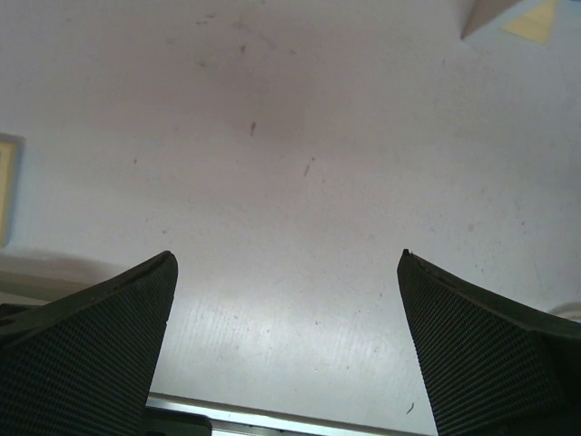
Pixel column 395, row 78 has a depth from the camera of 307 mm.
From the camera's viewpoint, the farther of pixel column 486, row 319 and pixel column 217, row 158 is pixel column 217, row 158.
Between pixel column 535, row 144 and pixel column 33, row 341, the greater distance from the camera belongs to pixel column 535, row 144.
